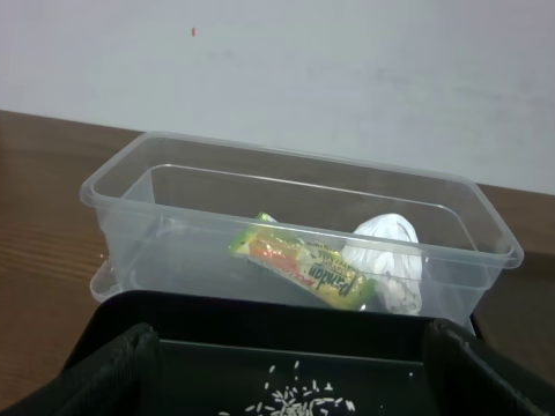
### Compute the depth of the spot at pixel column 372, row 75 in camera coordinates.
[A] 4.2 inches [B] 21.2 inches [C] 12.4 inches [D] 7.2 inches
B

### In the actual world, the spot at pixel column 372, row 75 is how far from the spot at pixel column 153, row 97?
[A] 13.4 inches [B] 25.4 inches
A

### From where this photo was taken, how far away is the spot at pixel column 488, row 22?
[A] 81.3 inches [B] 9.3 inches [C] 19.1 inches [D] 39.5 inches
C

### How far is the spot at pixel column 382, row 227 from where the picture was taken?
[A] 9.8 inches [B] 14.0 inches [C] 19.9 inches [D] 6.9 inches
B

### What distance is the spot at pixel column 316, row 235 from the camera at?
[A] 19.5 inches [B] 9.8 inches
B

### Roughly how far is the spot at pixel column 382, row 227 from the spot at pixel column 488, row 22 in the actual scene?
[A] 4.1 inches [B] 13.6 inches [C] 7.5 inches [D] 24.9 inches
B

